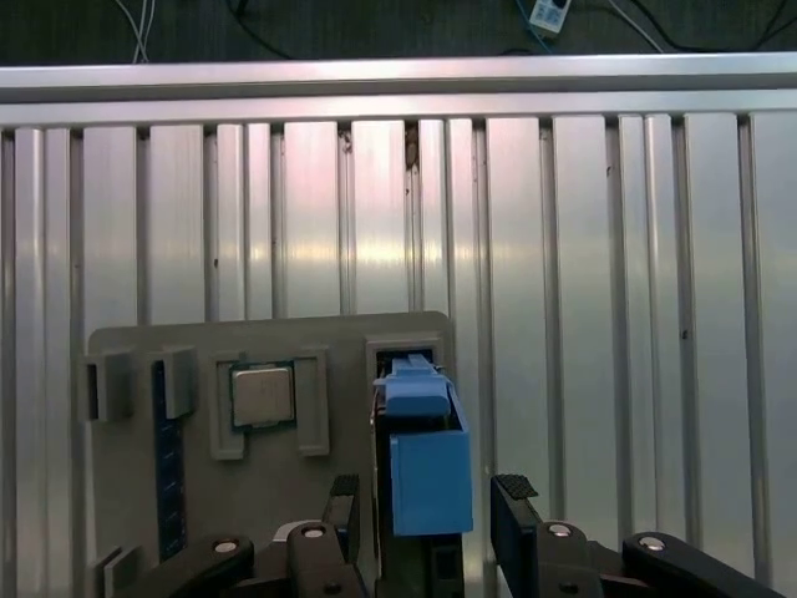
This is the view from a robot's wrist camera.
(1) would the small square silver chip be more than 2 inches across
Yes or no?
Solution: no
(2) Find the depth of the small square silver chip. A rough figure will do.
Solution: roughly 11 inches
